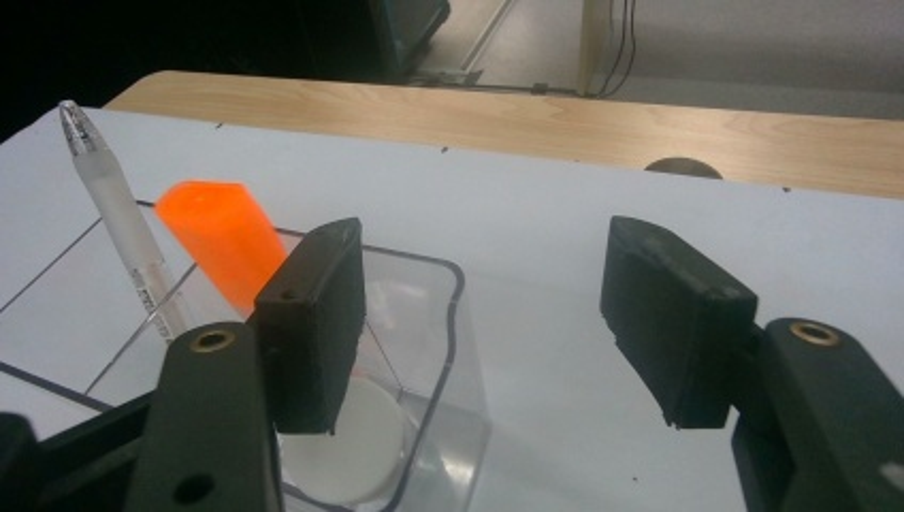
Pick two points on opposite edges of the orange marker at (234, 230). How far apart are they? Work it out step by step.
Real size ≈ 2.2 cm
Edges: (196, 261), (261, 209)
Size in pixels = √((261 − 196)² + (261 − 209)²) = 83 px
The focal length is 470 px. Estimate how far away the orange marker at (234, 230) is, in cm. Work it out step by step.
Distance = focal length × real size ÷ size in pixels = 470 × 2.2 ÷ 83 = 12.5 cm
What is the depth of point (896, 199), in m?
0.239
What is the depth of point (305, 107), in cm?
41.6
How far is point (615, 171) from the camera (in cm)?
28.0
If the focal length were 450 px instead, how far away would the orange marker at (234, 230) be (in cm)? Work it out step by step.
Distance = focal length × real size ÷ size in pixels = 450 × 2.2 ÷ 83 = 11.9 cm
